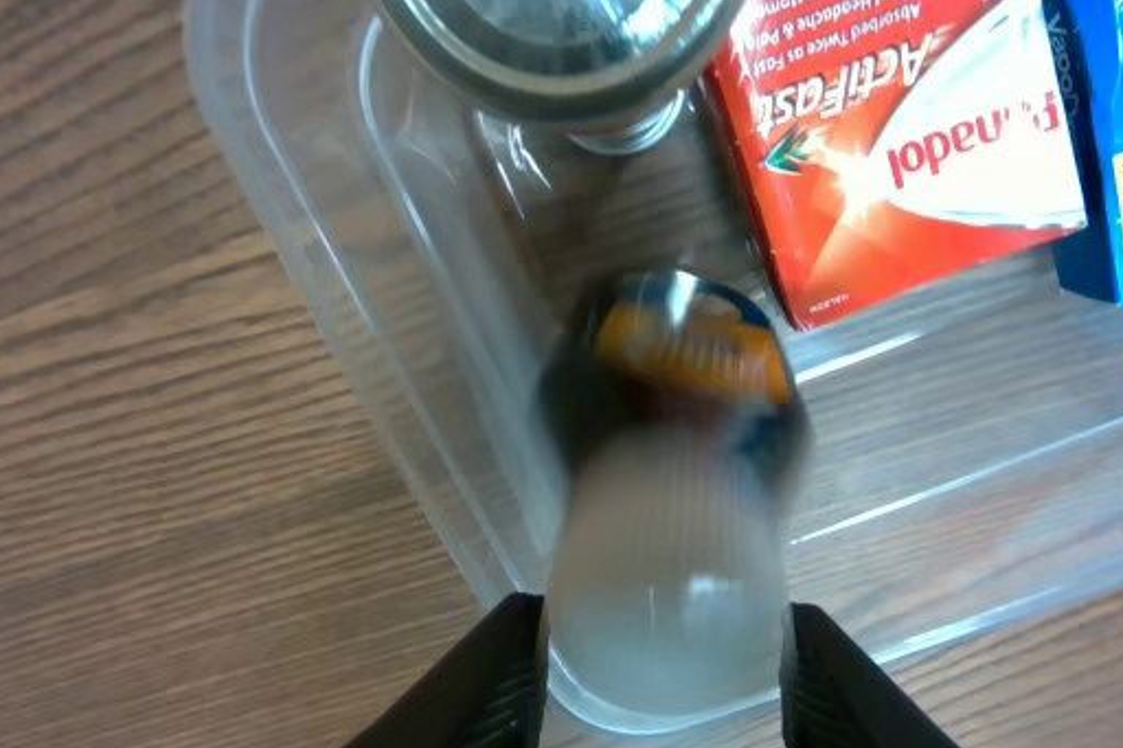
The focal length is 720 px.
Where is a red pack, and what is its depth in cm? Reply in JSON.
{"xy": [885, 80], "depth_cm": 14.8}
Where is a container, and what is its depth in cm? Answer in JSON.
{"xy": [1069, 442], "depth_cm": 21.8}
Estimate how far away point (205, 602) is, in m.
0.222
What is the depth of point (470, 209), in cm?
18.6
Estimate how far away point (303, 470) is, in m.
0.209
